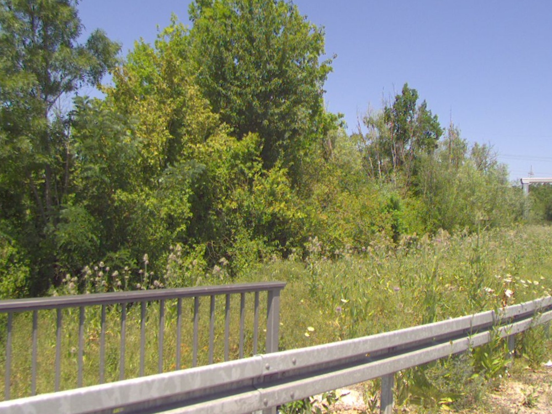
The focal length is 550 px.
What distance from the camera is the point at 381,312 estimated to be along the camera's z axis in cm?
875

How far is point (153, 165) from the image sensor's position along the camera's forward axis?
13.3m

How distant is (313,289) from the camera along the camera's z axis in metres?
9.50

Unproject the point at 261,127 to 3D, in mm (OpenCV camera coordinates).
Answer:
(-519, -2590, 18699)

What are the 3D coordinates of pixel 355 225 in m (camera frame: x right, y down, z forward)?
(2.95, 0.68, 20.50)

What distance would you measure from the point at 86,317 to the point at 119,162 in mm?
3007

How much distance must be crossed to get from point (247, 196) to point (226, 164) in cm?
136

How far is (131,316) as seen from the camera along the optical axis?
9.76 m

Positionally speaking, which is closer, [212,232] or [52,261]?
[52,261]

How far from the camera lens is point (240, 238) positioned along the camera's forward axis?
15.0 meters

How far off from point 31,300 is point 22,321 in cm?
115

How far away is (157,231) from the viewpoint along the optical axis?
1142 cm

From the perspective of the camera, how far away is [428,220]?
2986 cm

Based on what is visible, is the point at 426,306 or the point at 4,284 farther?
the point at 4,284

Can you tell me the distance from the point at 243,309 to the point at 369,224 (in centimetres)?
1206

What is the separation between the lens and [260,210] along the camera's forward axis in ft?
49.4

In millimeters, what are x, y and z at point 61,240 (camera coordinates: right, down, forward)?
(-3987, 594, 10016)

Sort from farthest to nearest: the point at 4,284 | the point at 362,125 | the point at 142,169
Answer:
the point at 362,125 → the point at 142,169 → the point at 4,284

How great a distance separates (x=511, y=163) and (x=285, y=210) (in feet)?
76.1

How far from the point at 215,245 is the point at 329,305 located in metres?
6.61

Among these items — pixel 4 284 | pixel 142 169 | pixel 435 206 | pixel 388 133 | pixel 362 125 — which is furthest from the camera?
pixel 388 133

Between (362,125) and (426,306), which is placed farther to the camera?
(362,125)

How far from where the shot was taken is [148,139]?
12843 mm
